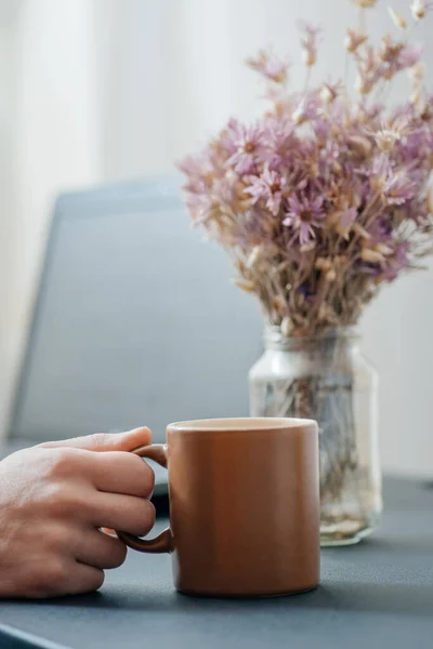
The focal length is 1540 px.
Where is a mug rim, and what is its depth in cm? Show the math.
Position in the image: (243, 424)
Edges: (167, 426), (316, 422)
Span in the image = sqrt((316 - 167)**2 + (426 - 422)**2) = 149 px
True span ~ 7.9 cm
Depth = focal length * true span / span in the image = 1540 * 7.9 / 149 = 81.7 cm
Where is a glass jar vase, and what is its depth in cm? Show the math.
Position in the image: (338, 414)
Edges: (299, 336), (366, 533)
Span in the image = sqrt((366 - 299)**2 + (533 - 336)**2) = 208 px
True span ~ 12.6 cm
Depth = focal length * true span / span in the image = 1540 * 12.6 / 208 = 93.3 cm
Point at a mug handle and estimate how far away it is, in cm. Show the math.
Position in the image: (165, 535)
Edges: (148, 552), (154, 444)
Span in the image = sqrt((154 - 148)**2 + (552 - 444)**2) = 108 px
True span ~ 5.6 cm
Depth = focal length * true span / span in the image = 1540 * 5.6 / 108 = 79.9 cm
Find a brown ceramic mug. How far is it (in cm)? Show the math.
Position in the image: (240, 506)
Edges: (234, 420), (245, 595)
Span in the image = sqrt((245 - 234)**2 + (595 - 420)**2) = 175 px
True span ~ 8.7 cm
Depth = focal length * true span / span in the image = 1540 * 8.7 / 175 = 76.6 cm
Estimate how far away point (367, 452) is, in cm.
94.4
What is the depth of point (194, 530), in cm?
77.3
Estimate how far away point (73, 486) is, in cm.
78.6
